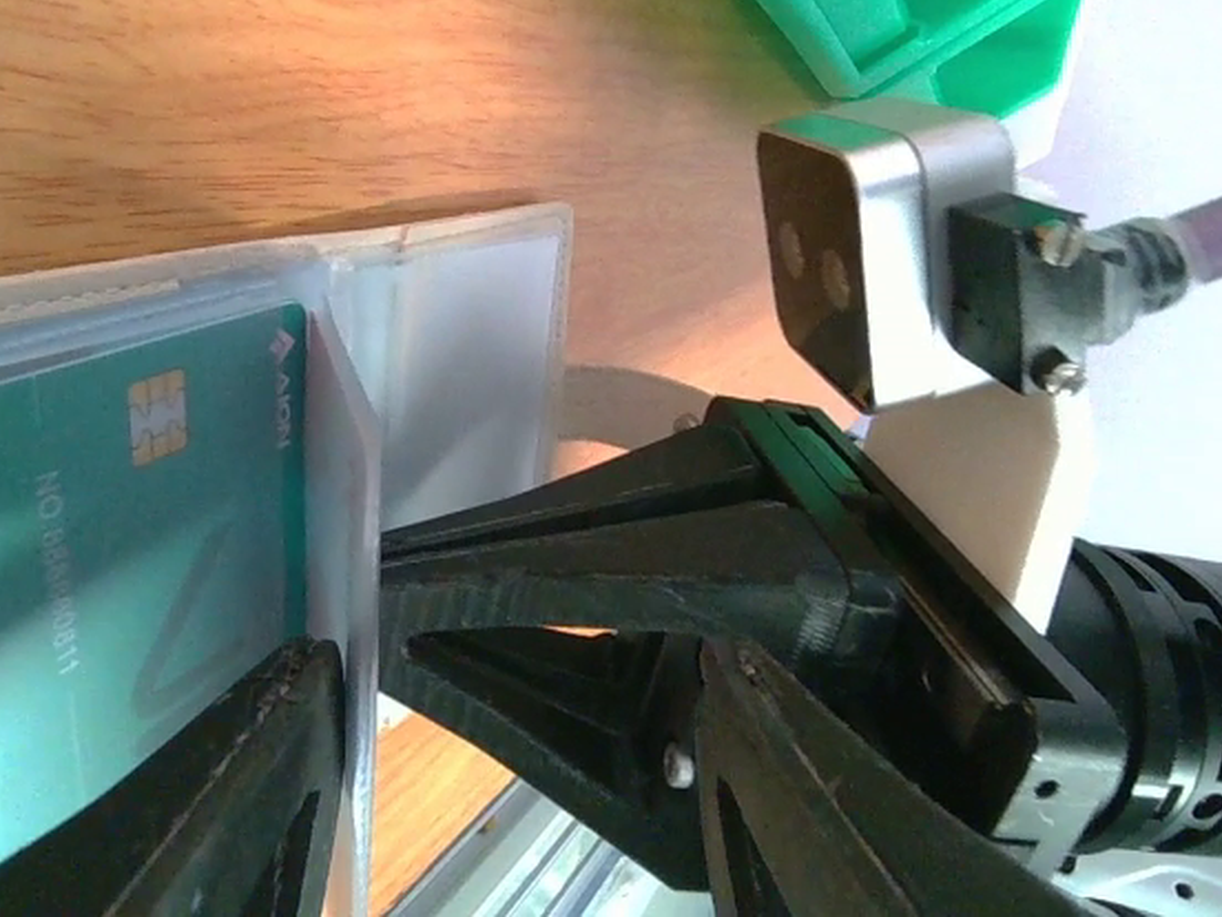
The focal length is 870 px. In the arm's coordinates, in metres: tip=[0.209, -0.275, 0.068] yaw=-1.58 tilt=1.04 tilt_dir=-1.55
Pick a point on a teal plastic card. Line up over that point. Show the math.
Teal plastic card: pixel (116, 495)
Where the gripper would land: (325, 597)
Offset right in the image ≈ -0.009 m
Offset up in the image ≈ 0.011 m
Image right, in the arm's axes = (cos(yaw), sin(yaw)) = (cos(-1.58), sin(-1.58)) = (-0.009, -1.000)
Image up, in the arm's axes = (-sin(yaw), cos(yaw)) = (1.000, -0.009)
Move = offset right · image right + offset up · image up = -0.009 · (-0.009, -1.000) + 0.011 · (1.000, -0.009) = (0.011, 0.009) m
Goal = tip + move = (0.209, -0.275) + (0.011, 0.009) = (0.220, -0.266) m
Distance to move = √(0.011² + 0.009²) = 0.014 m
Lined up before moving (within 0.02 m)? 0.014 < 0.02, so yes
